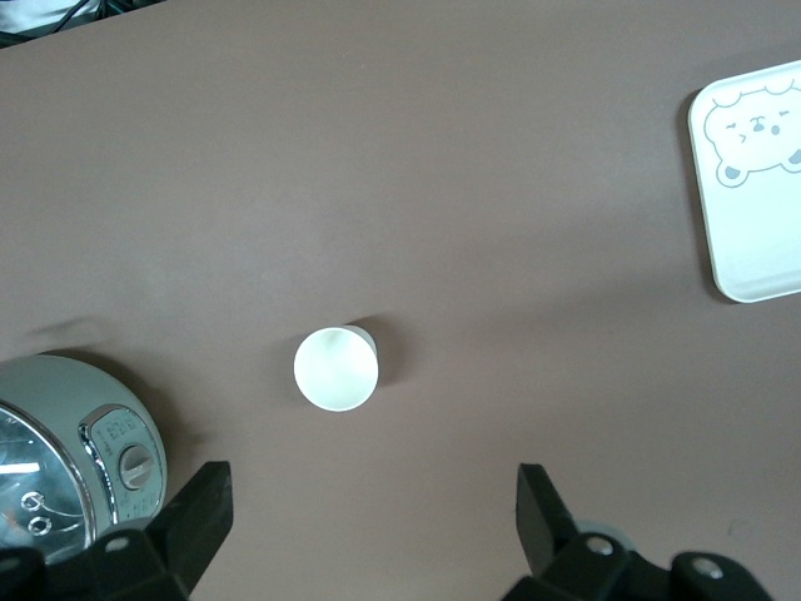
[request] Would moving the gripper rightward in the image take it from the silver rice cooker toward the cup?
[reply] yes
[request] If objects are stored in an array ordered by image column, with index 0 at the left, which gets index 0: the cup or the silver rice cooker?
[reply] the silver rice cooker
